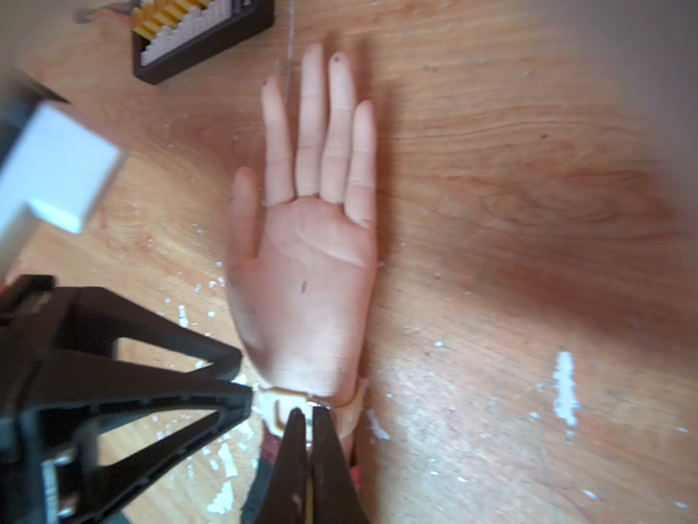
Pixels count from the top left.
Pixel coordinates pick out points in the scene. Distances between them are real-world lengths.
Distance, the spot at (138, 102) to the spot at (303, 482)?
Around 13.2 inches.
Could you estimate how far the spot at (560, 157) is from the camera?
Around 5.4 inches.
So is the spot at (437, 83) further from the camera than 3 inches, would you say? (yes/no)
Yes.
Which one is deeper in the image, the spot at (426, 362) or the spot at (138, 102)?
The spot at (138, 102).
